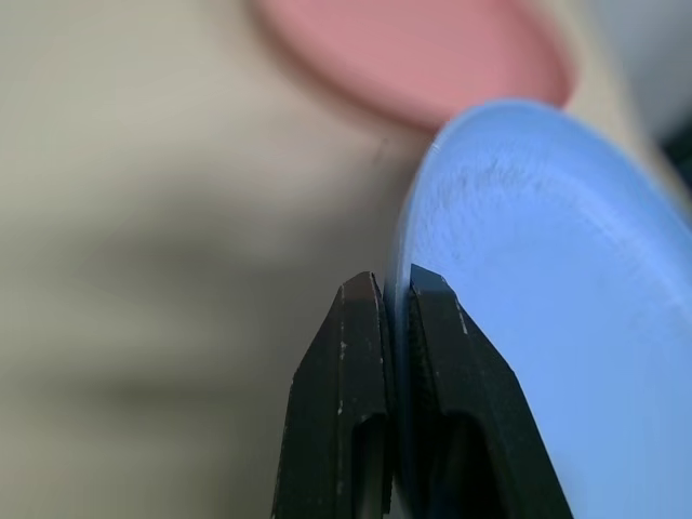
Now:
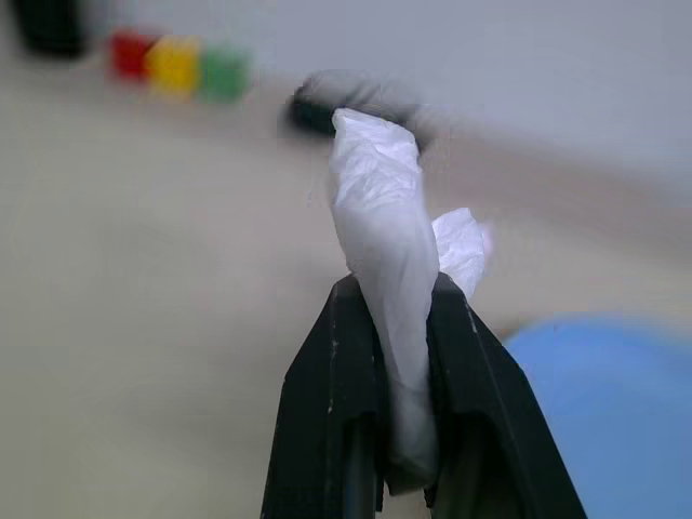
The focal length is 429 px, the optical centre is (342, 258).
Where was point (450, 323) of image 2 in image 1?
on the gripper
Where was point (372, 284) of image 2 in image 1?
moved
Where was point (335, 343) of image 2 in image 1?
on the gripper
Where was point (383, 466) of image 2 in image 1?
on the gripper
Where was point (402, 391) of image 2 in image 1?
moved
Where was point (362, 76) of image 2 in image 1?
out of view
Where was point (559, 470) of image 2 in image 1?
on the gripper
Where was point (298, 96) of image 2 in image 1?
out of view
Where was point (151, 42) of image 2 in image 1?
out of view
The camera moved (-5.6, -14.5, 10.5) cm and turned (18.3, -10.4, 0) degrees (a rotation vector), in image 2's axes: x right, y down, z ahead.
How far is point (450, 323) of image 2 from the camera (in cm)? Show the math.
Same point in image 1: it moves with the camera, so can't triangulate
Depth by eye ≈ 6.6 cm
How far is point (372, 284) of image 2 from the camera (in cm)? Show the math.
Same point in image 1: it moved, so can't triangulate
Depth by eye ≈ 6.8 cm
